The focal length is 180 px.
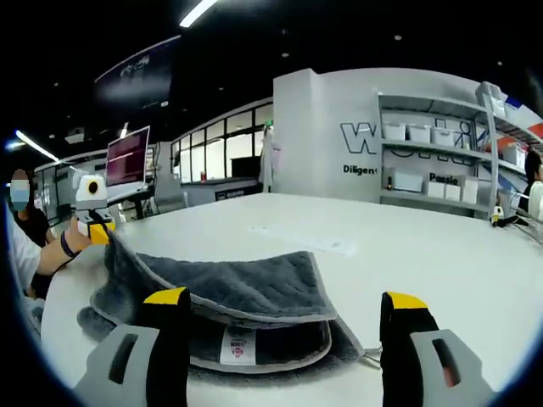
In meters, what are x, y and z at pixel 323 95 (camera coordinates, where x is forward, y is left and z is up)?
(2.377, -0.665, 1.870)

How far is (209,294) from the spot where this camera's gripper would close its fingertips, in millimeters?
114

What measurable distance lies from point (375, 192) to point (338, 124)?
116.9 centimetres

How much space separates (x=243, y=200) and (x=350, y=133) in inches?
84.34

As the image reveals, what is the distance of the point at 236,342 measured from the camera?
126mm

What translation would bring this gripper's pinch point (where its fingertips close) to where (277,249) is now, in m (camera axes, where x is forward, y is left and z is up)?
(0.238, 0.022, -0.024)

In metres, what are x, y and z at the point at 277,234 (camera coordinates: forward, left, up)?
(0.455, 0.011, -0.059)

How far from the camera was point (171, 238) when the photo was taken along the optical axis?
1.349 ft

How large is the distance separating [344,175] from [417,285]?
2526 mm

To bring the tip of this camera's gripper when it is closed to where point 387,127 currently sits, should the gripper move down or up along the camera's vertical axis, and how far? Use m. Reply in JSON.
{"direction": "up", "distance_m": 1.033}

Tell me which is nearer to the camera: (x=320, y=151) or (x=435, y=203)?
(x=435, y=203)

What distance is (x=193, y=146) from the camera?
5.287 metres

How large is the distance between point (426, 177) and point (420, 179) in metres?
0.357

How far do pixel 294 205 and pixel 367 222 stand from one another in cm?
35.6

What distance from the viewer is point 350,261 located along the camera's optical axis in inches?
12.02

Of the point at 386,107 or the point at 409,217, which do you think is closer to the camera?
the point at 409,217

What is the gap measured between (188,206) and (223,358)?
2.823 metres

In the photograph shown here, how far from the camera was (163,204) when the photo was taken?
2.236 metres

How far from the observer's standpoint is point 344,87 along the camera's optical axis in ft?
7.156

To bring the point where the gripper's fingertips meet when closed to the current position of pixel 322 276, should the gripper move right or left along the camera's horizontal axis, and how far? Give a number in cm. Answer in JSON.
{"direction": "right", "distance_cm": 5.3}

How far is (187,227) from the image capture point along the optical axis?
1.648 feet

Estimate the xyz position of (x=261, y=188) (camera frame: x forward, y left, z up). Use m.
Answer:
(2.990, 0.346, 0.386)

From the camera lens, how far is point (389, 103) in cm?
165.8

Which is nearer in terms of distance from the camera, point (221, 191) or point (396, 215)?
point (396, 215)

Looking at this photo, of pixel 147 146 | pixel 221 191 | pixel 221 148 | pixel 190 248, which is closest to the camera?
pixel 190 248

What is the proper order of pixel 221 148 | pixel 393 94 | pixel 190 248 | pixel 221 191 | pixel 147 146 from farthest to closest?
pixel 221 148
pixel 221 191
pixel 393 94
pixel 147 146
pixel 190 248

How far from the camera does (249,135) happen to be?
13.101 ft
